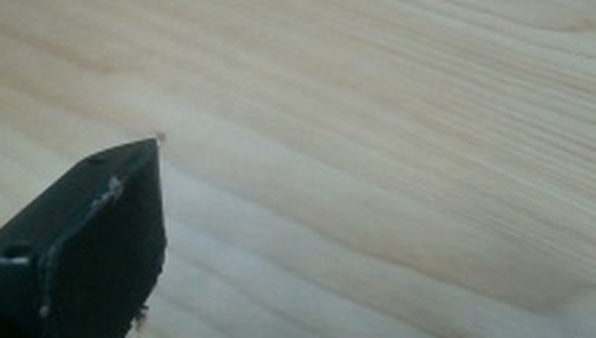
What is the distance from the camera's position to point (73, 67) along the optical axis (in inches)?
6.37

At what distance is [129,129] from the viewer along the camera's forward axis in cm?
15.0

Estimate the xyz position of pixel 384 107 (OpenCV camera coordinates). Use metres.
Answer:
(0.024, -0.017, 0.159)

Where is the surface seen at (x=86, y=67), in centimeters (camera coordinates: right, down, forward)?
(-5.8, -2.8, 16.2)

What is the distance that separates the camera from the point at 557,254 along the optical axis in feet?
0.441

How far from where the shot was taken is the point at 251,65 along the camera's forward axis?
0.166m

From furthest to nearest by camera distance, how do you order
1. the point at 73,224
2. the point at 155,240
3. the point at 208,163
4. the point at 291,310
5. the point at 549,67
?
the point at 549,67, the point at 208,163, the point at 291,310, the point at 155,240, the point at 73,224

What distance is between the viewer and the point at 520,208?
14.2cm

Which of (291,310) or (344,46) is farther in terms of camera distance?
(344,46)

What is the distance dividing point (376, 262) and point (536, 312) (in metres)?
0.037

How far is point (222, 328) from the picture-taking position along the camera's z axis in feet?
0.397

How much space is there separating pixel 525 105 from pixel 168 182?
0.101 m

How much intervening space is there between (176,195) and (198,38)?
0.055 m

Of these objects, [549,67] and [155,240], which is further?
[549,67]

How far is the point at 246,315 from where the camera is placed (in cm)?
12.3

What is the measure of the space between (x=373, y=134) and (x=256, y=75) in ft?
0.123

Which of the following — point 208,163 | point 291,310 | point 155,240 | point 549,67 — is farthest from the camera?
point 549,67

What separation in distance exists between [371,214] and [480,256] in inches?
1.07

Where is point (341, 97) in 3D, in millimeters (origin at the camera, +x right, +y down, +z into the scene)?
(12, -20, 161)

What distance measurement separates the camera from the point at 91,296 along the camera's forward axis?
0.074 meters

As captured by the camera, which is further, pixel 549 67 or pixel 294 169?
pixel 549 67

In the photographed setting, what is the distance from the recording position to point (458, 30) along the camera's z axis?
180 millimetres

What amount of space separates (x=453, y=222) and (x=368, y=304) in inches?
1.21
